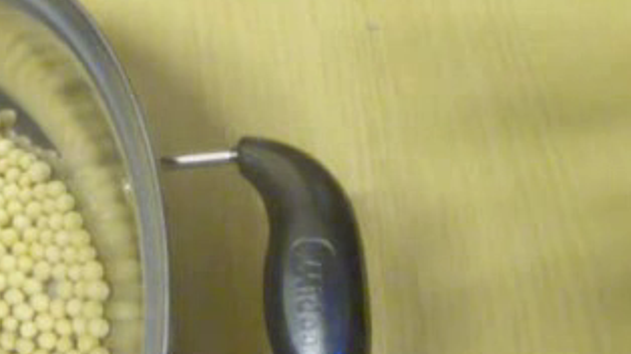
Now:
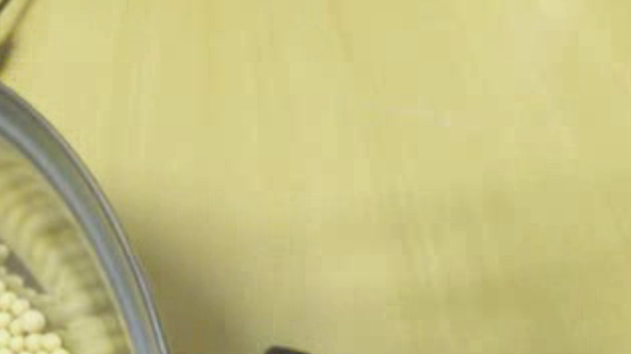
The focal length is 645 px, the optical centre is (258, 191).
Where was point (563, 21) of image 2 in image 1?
out of view
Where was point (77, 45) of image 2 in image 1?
out of view
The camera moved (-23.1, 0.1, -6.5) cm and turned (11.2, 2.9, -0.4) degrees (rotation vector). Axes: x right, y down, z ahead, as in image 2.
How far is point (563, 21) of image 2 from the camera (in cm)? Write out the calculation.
Match in image 1: out of view, so can't triangulate
Depth ≈ 39.8 cm
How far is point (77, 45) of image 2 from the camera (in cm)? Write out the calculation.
Match in image 1: out of view, so can't triangulate
Depth ≈ 40.3 cm
